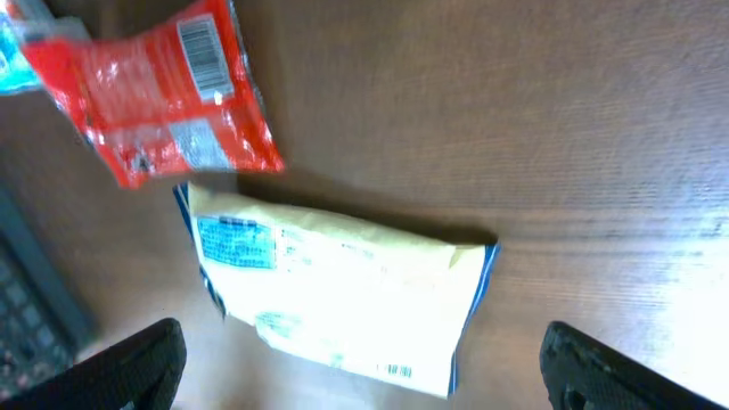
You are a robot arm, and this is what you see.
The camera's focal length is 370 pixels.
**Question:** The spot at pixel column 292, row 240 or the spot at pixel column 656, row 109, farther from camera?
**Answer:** the spot at pixel column 292, row 240

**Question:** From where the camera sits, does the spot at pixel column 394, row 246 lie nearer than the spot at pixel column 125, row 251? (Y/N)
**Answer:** Y

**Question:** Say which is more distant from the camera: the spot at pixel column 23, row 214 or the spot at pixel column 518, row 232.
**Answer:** the spot at pixel column 23, row 214

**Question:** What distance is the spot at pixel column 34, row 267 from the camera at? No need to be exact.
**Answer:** 20 in

